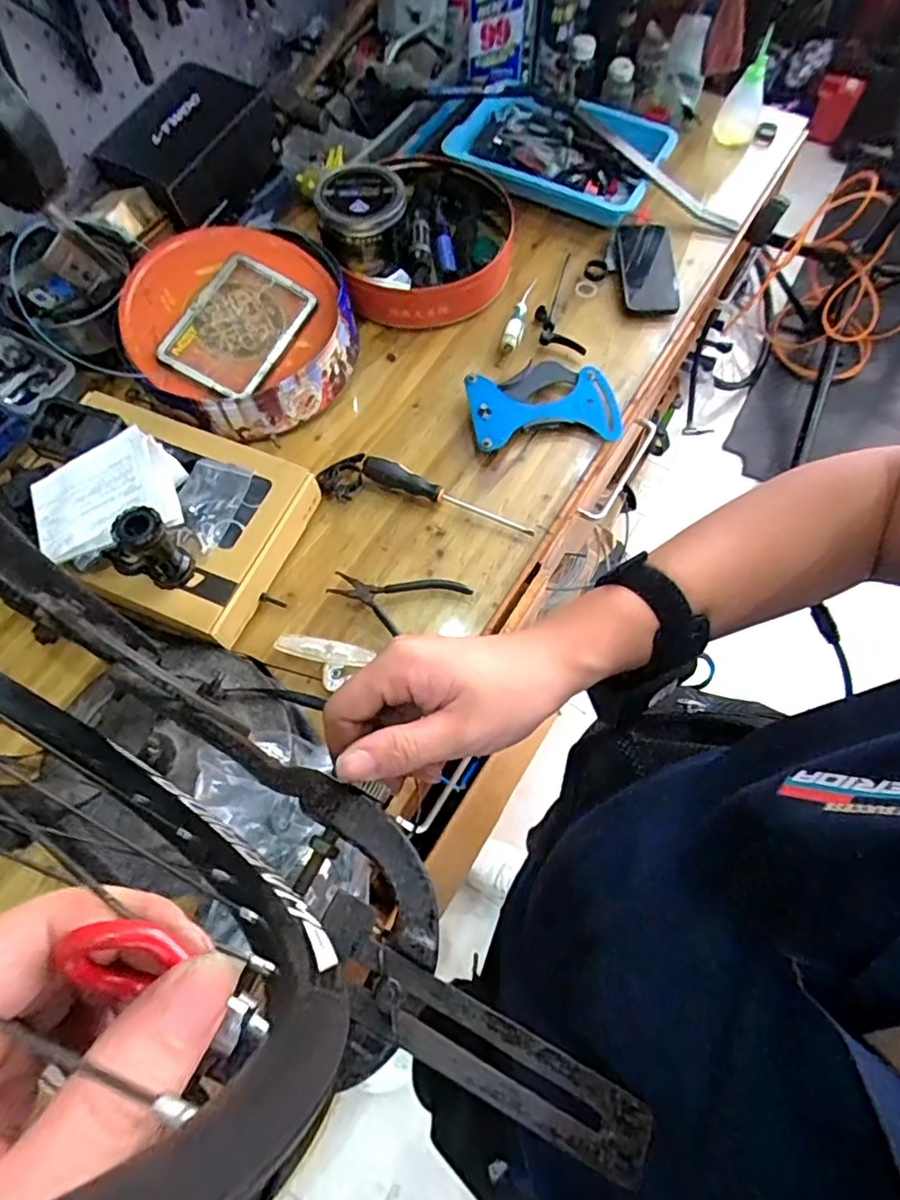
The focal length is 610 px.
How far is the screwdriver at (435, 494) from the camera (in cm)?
74.0
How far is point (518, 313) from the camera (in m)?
0.851
